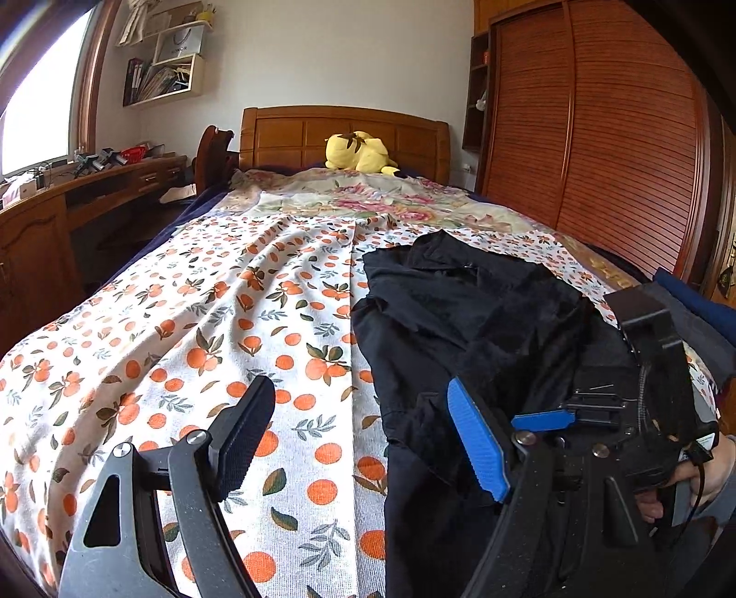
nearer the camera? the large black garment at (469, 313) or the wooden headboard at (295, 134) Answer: the large black garment
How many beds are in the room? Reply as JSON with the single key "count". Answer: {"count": 1}
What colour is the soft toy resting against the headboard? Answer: Mostly yellow
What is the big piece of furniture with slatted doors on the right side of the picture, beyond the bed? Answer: It is a wooden wardrobe with sliding doors.
